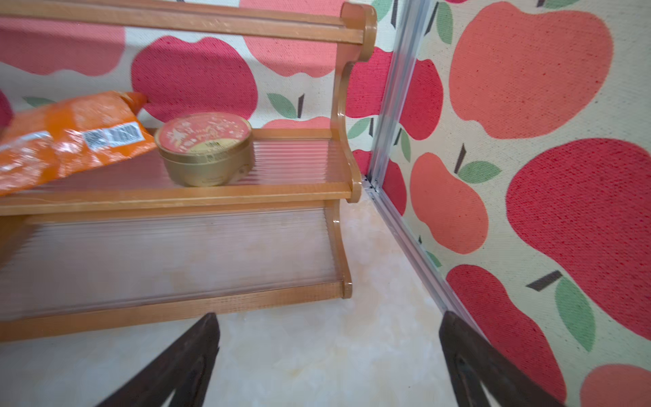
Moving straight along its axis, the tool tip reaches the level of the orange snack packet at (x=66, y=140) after 16 centimeters.
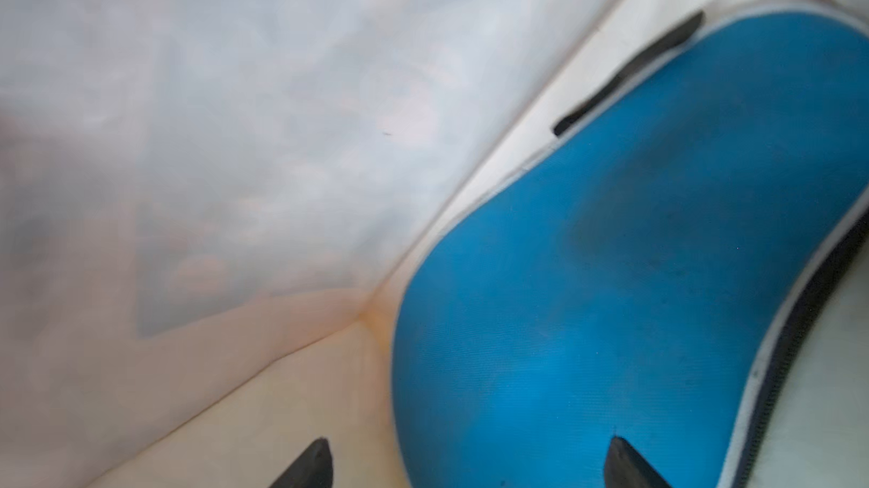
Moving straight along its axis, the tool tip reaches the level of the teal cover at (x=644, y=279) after 10 centimeters.
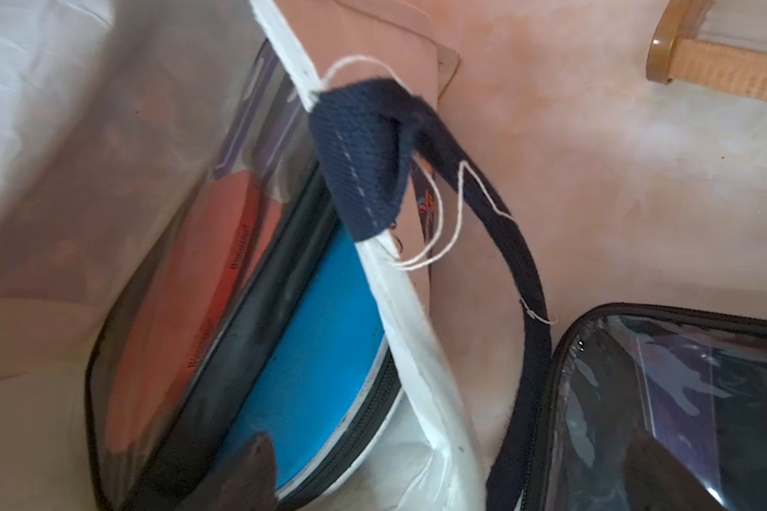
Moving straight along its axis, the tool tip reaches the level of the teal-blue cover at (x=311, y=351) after 9 centimeters.
